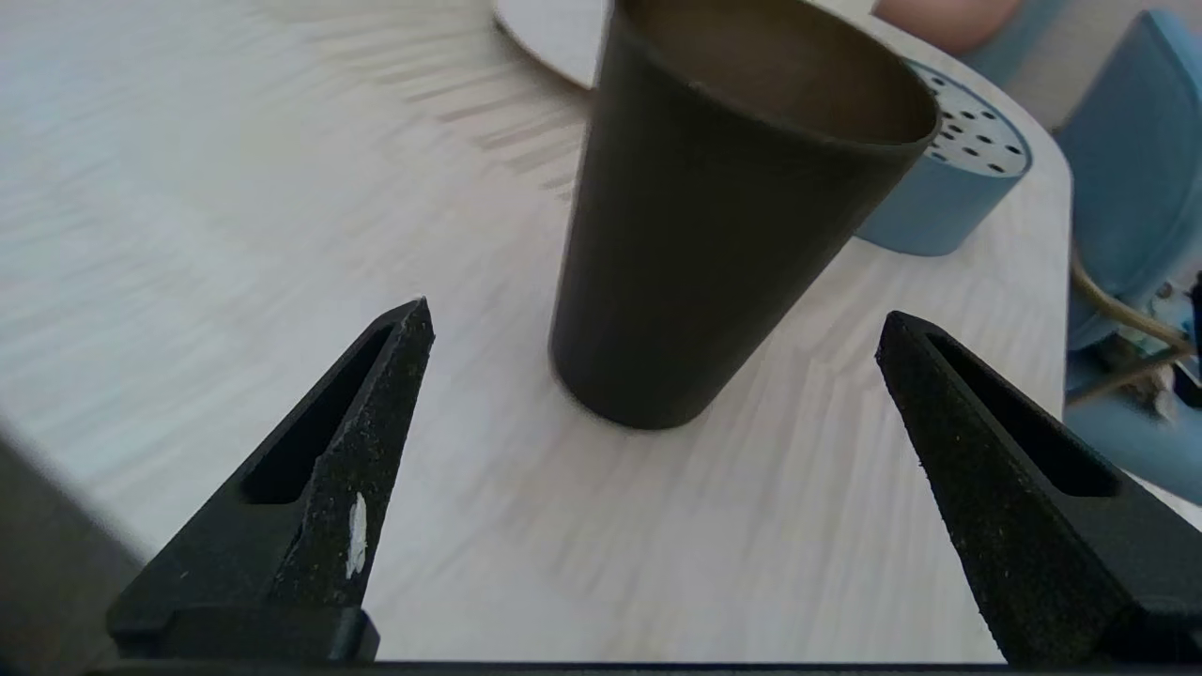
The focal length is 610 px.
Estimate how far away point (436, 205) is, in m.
0.257
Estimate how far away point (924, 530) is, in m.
0.210
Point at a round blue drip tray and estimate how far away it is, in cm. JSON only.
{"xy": [957, 177], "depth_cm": 28.8}
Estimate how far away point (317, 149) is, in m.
0.262
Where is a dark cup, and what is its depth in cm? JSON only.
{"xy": [722, 207], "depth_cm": 13.4}
